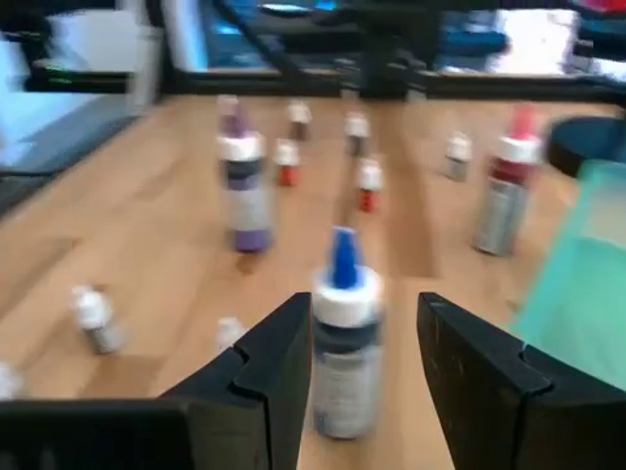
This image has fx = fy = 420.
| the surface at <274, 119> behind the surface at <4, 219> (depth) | 20.3 centimeters |
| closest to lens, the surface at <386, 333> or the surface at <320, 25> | the surface at <386, 333> |
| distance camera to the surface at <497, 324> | 28.0 centimeters |
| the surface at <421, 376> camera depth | 25.1 centimeters |
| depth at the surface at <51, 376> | 26.3 centimeters |
